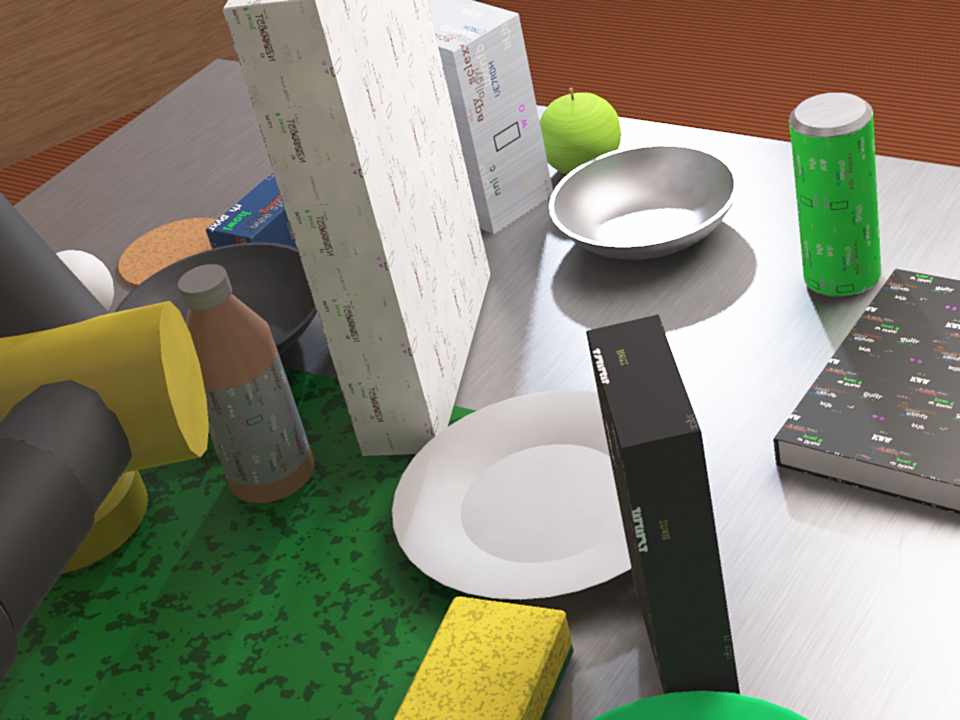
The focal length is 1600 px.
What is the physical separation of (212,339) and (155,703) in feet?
0.713

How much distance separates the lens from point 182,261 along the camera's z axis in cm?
123.5

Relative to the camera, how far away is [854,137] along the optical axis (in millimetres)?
1020

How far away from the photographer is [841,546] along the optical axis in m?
0.912

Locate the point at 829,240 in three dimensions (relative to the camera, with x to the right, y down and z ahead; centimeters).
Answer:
(23.3, -8.0, 106.6)

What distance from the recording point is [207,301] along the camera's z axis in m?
0.961

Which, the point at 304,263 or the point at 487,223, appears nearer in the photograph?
the point at 304,263

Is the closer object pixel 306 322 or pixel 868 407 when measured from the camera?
pixel 868 407

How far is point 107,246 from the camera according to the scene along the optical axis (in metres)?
1.353

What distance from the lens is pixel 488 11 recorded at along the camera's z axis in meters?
1.197

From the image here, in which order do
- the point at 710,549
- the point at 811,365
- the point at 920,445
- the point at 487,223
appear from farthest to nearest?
the point at 487,223 → the point at 811,365 → the point at 920,445 → the point at 710,549

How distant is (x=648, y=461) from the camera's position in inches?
28.87

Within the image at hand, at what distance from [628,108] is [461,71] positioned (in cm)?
208.0

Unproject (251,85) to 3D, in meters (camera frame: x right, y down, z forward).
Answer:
(-0.128, -0.153, 0.894)

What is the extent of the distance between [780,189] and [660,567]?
1.715 feet

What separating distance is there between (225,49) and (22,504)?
10.243 feet

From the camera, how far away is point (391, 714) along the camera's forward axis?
87.4 centimetres
